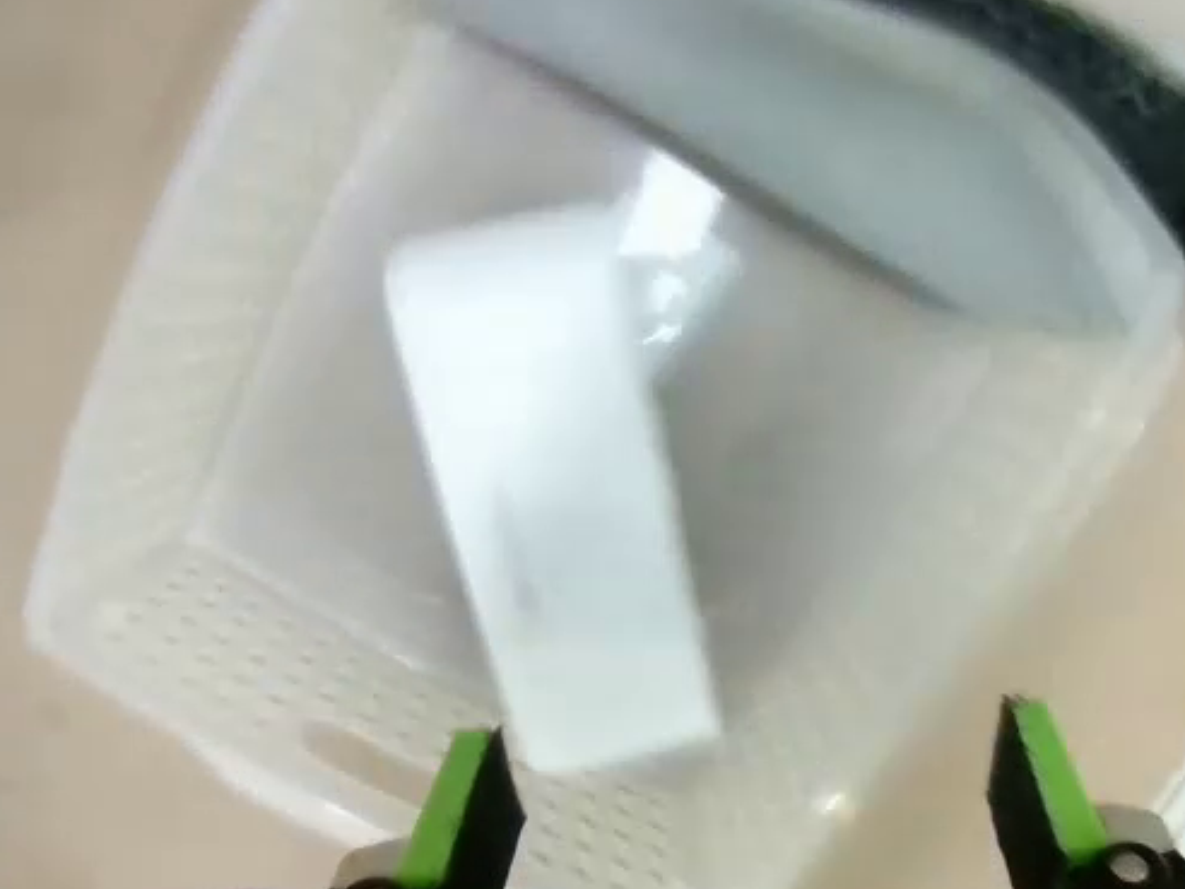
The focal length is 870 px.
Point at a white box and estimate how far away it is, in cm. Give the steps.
Position in the image: (562, 487)
Edges: (441, 514), (671, 471)
Apparent size = sqrt((671 - 441)^2 + (514 - 471)^2) = 234 px
True size ≈ 5.1 cm
Depth = focal length * true size / apparent size = 870 * 5.1 / 234 = 19.0 cm
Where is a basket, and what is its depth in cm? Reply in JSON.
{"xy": [198, 605], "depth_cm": 22.7}
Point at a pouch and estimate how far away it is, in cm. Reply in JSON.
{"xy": [803, 114], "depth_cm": 17.2}
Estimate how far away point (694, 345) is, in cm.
24.8
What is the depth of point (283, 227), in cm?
21.0
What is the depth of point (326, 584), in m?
0.259
